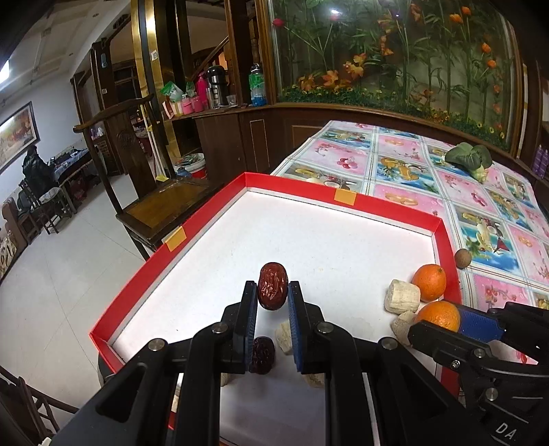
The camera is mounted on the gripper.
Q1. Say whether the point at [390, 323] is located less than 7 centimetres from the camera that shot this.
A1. no

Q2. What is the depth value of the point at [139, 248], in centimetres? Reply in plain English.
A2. The camera is separated from the point at [139, 248] by 97.6 centimetres.

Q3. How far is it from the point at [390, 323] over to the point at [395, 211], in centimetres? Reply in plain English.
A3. distance from the point at [390, 323] to the point at [395, 211] is roughly 13.1 centimetres

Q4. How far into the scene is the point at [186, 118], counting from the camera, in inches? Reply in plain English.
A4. The point at [186, 118] appears at a camera distance of 55.1 inches.

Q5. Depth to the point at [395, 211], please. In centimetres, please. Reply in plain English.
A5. Looking through the camera, the point at [395, 211] is about 21.2 centimetres away.

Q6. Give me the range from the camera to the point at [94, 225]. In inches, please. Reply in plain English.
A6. The range from the camera to the point at [94, 225] is 68.4 inches.

